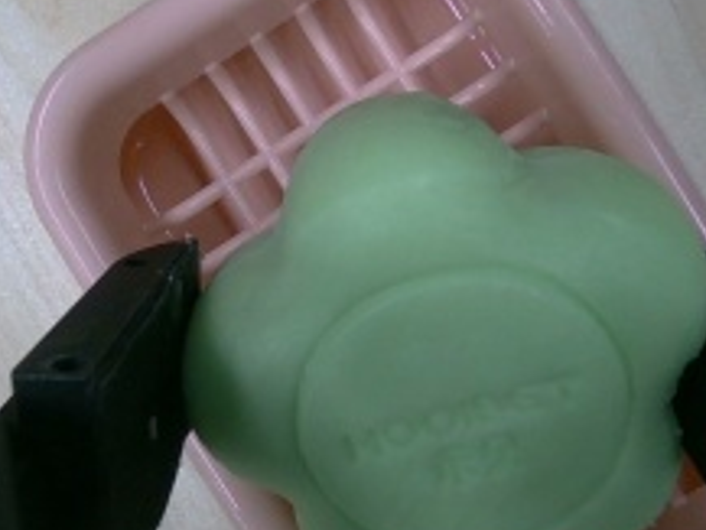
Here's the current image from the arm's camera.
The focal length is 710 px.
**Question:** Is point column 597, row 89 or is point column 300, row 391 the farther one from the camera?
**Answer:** Point column 597, row 89.

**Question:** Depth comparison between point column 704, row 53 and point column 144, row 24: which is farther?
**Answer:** Point column 704, row 53.

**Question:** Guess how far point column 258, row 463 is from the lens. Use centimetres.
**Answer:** ~7.7 centimetres.

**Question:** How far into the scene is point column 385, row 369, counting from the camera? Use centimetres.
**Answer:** ~6.9 centimetres.

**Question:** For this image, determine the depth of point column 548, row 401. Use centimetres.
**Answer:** ~7.1 centimetres.

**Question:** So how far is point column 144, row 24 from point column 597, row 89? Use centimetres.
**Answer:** ~6.8 centimetres.

